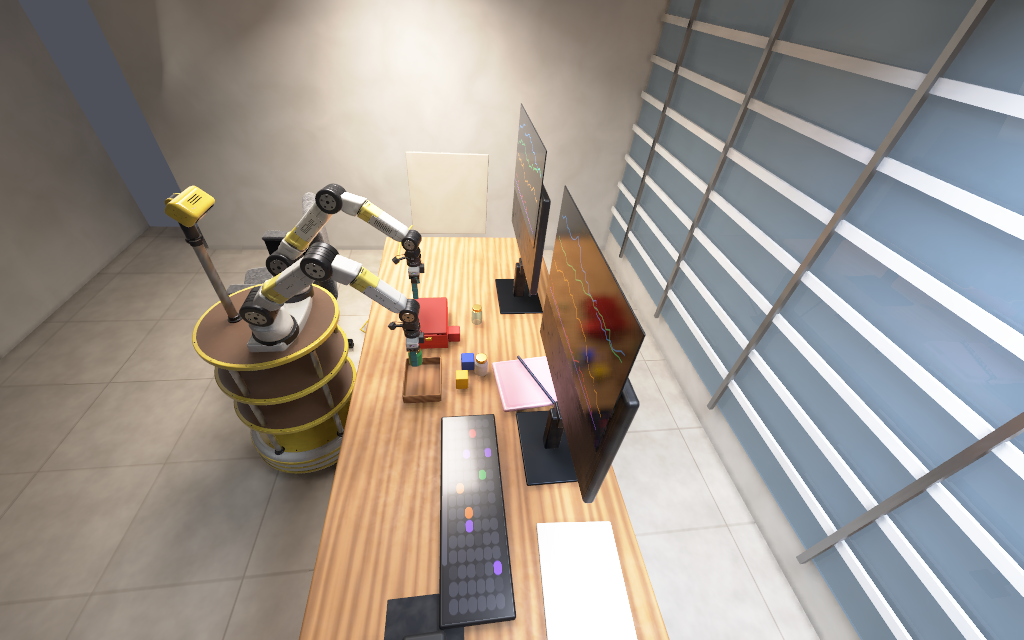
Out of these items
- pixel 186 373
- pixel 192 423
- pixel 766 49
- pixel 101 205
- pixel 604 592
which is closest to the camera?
pixel 604 592

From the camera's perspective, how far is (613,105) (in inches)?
128.41

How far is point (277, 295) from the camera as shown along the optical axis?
1.434 m

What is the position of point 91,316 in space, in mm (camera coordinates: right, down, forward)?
(-3099, -26, 2919)

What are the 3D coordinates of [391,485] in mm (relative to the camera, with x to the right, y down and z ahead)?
(-430, 591, 1414)

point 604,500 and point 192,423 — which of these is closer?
point 604,500

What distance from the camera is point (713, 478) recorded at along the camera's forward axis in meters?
2.335

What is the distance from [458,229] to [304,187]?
1.360 m

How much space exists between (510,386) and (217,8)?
10.200 feet

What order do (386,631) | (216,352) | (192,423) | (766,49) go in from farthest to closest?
(192,423) → (766,49) → (216,352) → (386,631)

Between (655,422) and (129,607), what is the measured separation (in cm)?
278.2

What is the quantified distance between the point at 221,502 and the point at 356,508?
1.208 meters

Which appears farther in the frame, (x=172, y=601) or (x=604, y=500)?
(x=172, y=601)

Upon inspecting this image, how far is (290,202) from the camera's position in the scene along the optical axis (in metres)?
3.466

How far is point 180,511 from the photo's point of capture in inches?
77.86

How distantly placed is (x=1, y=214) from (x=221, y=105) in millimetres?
1533

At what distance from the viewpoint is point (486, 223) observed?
3.833m

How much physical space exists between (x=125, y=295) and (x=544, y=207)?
3542 millimetres

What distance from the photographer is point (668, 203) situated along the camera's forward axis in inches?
112.78

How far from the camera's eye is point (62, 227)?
9.848ft

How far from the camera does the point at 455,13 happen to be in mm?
2739

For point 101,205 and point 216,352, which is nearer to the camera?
point 216,352

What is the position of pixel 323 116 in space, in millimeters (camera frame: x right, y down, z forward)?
(-1455, -1571, 3057)
